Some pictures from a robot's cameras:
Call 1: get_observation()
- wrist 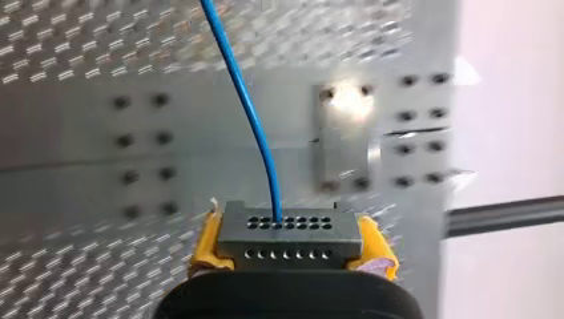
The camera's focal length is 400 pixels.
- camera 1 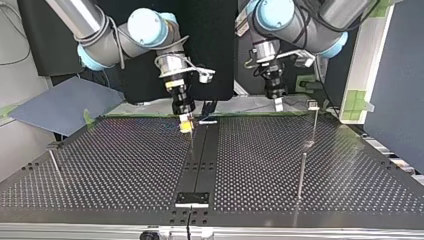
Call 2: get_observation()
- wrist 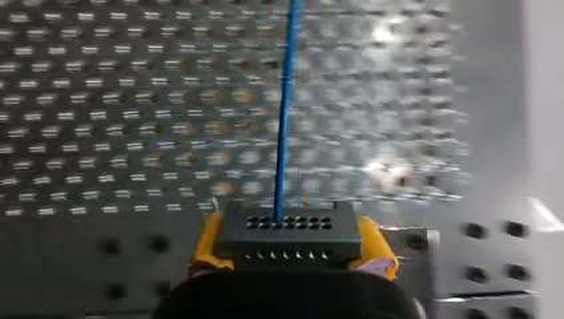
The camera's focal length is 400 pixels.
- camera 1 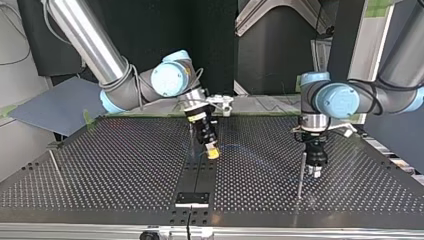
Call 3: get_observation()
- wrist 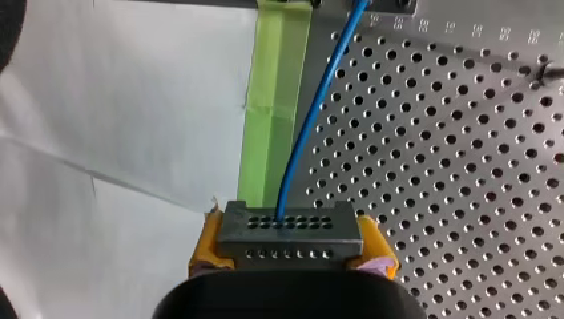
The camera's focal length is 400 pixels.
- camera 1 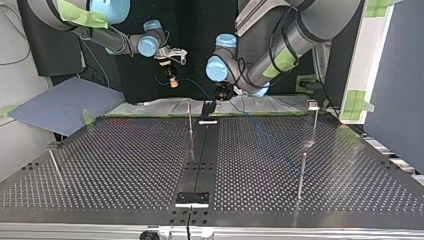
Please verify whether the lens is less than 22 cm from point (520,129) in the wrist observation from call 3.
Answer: Nope
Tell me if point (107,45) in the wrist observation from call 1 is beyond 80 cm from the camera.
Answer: Nope
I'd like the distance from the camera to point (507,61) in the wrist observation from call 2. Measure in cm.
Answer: 26.8 cm
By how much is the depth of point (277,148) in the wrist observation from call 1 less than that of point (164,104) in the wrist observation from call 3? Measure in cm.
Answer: 7.1 cm
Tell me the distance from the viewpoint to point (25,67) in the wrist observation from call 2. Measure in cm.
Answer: 24.6 cm
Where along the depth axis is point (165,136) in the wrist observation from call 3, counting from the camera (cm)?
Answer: 42.6 cm
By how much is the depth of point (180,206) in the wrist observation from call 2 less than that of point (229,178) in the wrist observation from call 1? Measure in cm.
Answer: 8.8 cm
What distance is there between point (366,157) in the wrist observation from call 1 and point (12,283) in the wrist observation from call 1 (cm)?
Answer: 32.1 cm
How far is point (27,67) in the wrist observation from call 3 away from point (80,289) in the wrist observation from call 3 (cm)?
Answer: 28.7 cm
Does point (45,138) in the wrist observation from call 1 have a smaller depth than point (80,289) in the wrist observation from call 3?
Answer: Yep
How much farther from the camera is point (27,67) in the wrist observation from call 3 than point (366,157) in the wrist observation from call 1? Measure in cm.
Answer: 12.2 cm
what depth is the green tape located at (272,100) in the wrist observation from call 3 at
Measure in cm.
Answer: 37.6 cm
